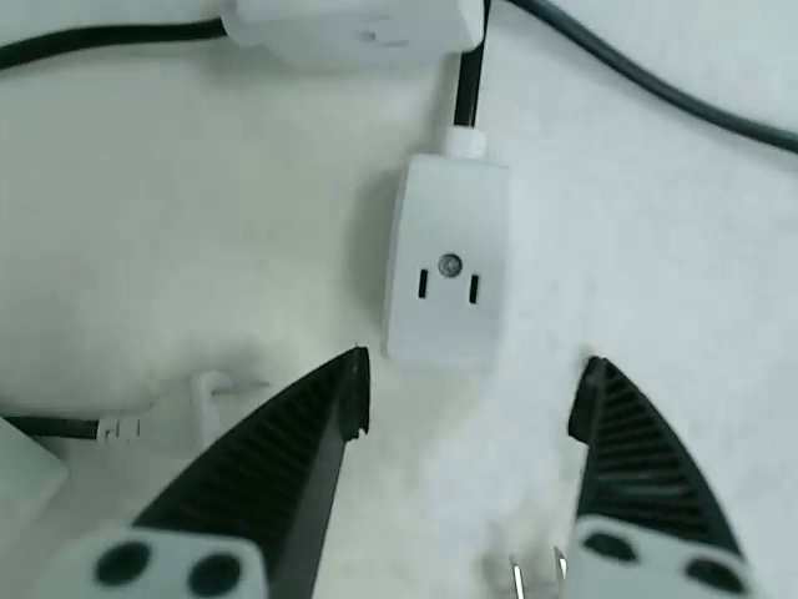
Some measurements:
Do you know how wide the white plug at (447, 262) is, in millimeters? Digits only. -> 28
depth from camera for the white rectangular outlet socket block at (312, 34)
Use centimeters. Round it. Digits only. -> 12
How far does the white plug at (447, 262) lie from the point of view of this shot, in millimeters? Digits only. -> 135
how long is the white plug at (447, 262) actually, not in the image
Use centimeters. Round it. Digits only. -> 6
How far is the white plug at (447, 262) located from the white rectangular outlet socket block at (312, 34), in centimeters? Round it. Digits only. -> 6
